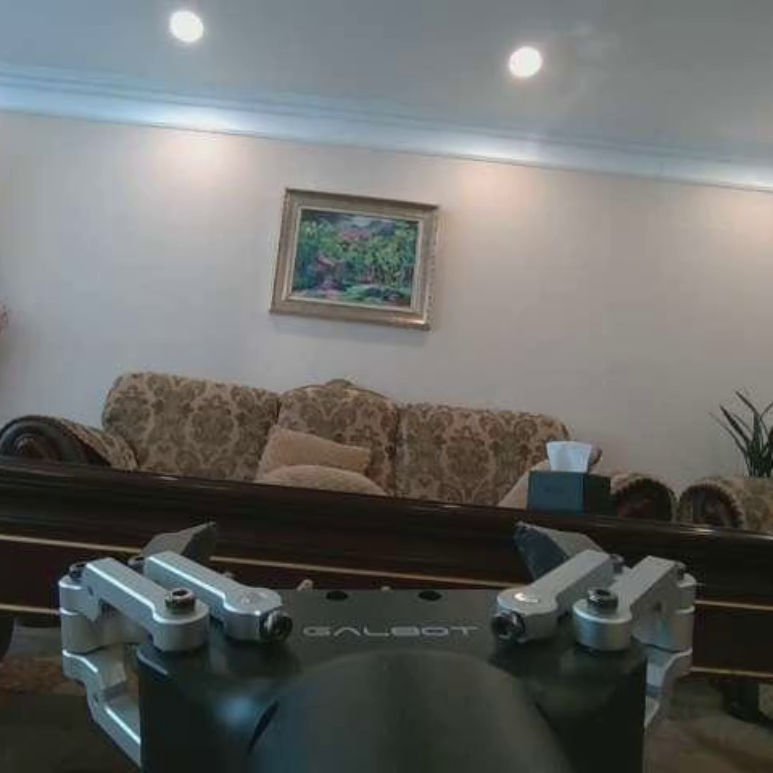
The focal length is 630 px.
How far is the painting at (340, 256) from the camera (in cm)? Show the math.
Physical size ≈ 77.9 cm
Opposite edges: (279, 250), (432, 267)
Apparent size = √((432 − 279)² + (267 − 250)²) = 154 px
Distance from the camera = focal length × physical size ÷ apparent size = 630 × 77.9 ÷ 154 = 318.7 cm
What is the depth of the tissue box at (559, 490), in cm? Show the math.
Physical size ≈ 15.5 cm
Opposite edges: (528, 489), (608, 494)
Apparent size = √((608 − 528)² + (494 − 489)²) = 80 px
Distance from the camera = focal length × physical size ÷ apparent size = 630 × 15.5 ÷ 80 = 122.1 cm
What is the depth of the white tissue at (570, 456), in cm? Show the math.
Physical size ≈ 8.5 cm
Opposite edges: (548, 456), (590, 456)
Apparent size = 590 − 548 = 42 px
Distance from the camera = focal length × physical size ÷ apparent size = 630 × 8.5 ÷ 42 = 127.5 cm
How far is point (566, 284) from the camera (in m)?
3.204
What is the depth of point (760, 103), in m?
2.994
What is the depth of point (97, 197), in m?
3.204
